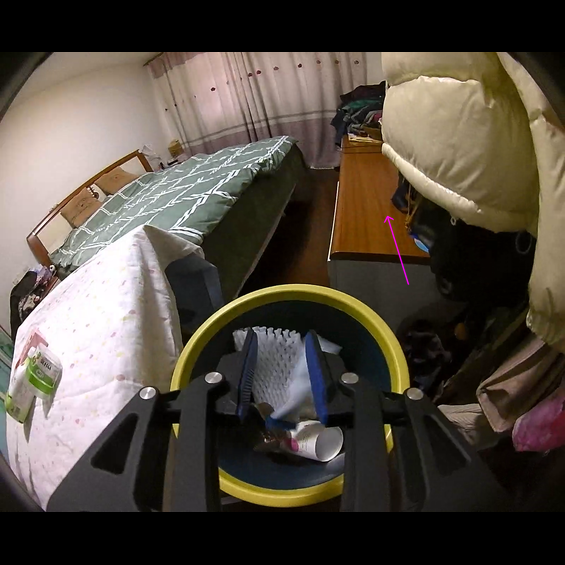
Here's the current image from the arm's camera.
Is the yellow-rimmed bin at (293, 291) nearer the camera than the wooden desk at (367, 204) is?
Yes

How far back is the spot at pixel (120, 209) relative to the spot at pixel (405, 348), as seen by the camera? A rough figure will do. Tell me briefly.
Roughly 924 millimetres.

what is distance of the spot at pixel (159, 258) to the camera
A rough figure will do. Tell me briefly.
I'd say 364 millimetres.

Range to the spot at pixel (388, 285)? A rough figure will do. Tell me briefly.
About 478 millimetres.

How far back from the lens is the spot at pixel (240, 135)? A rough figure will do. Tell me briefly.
Depth: 2335 millimetres.

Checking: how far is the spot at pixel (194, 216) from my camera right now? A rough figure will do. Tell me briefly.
Depth: 733 millimetres.

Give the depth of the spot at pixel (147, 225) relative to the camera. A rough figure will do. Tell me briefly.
About 344 millimetres.

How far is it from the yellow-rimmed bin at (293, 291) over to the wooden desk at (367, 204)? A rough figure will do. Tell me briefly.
They're about 492 millimetres apart.

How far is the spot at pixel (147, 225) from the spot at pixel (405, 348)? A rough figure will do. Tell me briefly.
That's roughly 720 millimetres.

